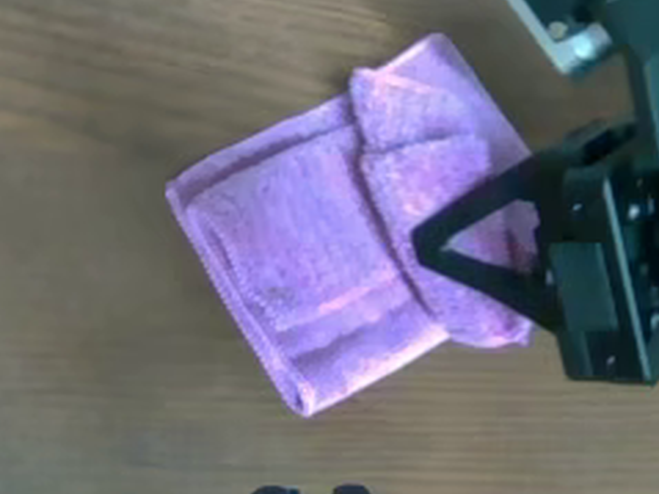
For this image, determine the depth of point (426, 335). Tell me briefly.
Point (426, 335) lies at roughly 37.7 cm from the camera.
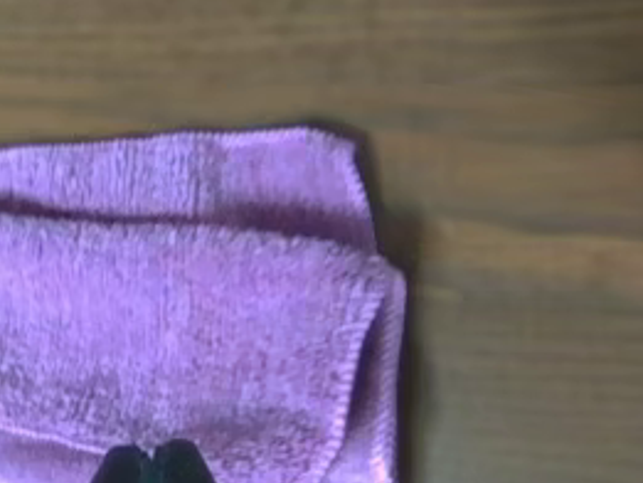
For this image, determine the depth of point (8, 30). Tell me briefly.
Point (8, 30) lies at roughly 28.8 cm from the camera.
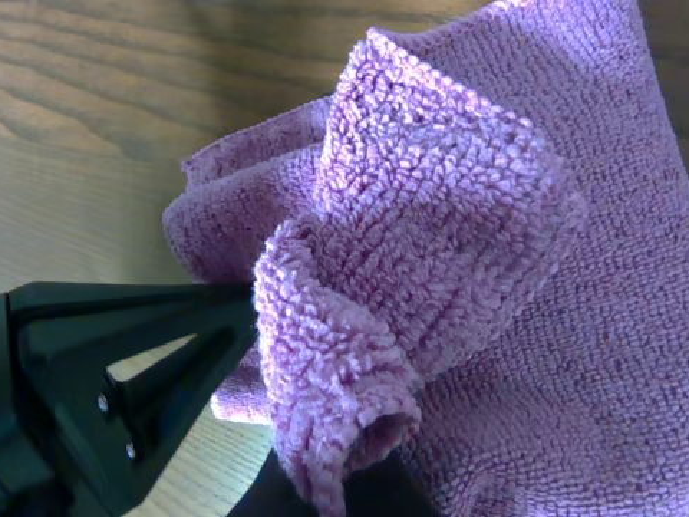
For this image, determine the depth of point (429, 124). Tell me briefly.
Point (429, 124) lies at roughly 10.3 cm from the camera.
